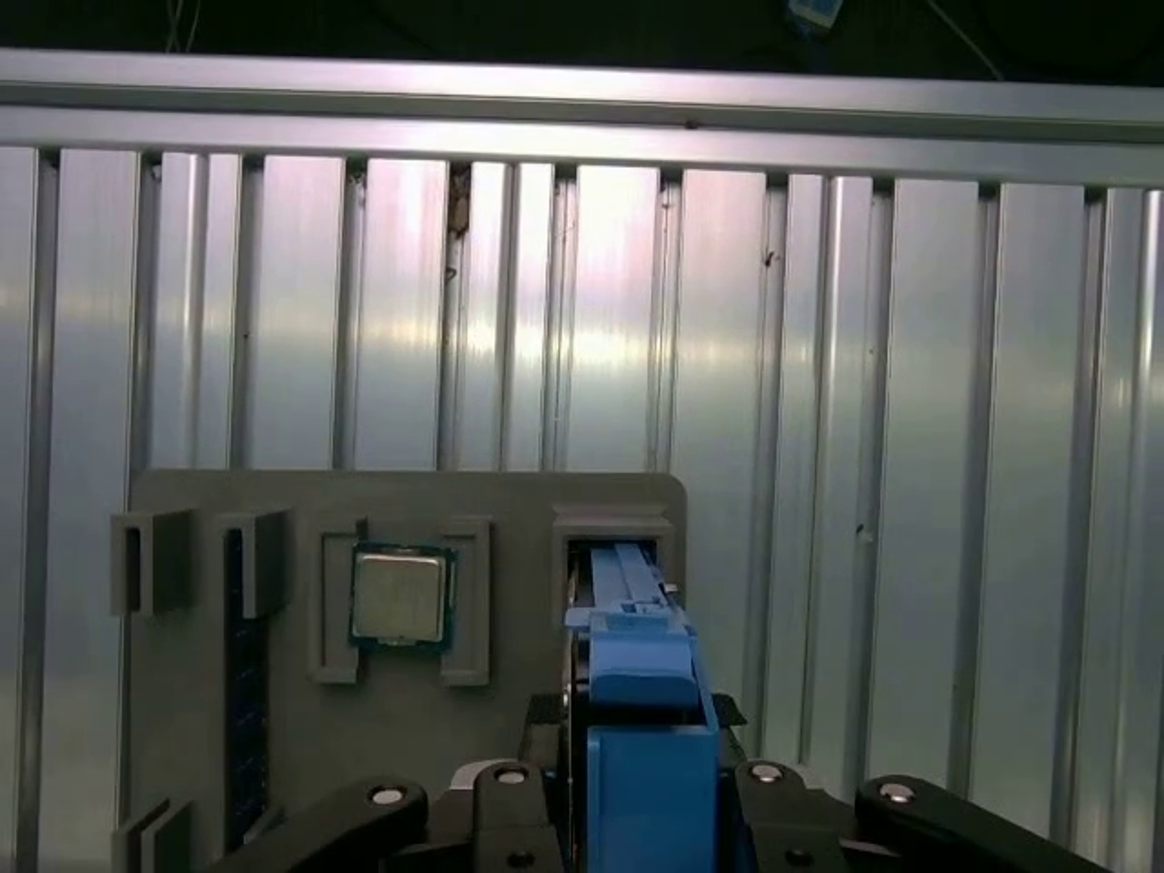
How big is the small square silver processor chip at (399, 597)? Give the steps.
Real size ≈ 3.2 cm
Endpoints: (397, 643), (401, 552)
Apparent size = √((401 - 397)² + (643 - 552)²) = 91 px
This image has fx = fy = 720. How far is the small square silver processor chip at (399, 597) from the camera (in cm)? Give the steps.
Distance from the camera = focal length × real size / apparent size = 720 × 3.2 / 91 = 25.3 cm
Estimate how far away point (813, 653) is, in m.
0.272
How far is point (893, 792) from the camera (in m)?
0.112
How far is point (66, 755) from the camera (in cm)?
27.7
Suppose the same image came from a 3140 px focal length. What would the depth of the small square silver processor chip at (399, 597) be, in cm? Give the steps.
Distance from the camera = focal length × real size / apparent size = 3140 × 3.2 / 91 = 110.4 cm
